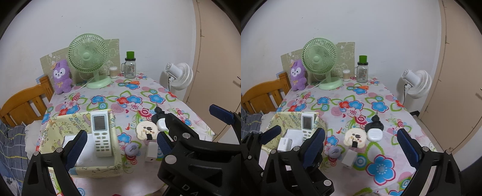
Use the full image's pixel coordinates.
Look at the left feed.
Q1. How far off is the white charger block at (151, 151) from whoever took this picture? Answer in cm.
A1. About 20.0 centimetres

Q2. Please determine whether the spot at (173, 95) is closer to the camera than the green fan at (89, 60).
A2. Nope

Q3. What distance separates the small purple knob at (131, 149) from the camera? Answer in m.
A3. About 0.237 metres

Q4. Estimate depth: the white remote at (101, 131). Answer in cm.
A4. About 21.6 centimetres

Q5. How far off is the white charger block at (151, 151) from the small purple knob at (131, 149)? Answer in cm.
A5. About 5.8 centimetres

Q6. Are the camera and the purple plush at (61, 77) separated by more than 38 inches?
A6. Nope

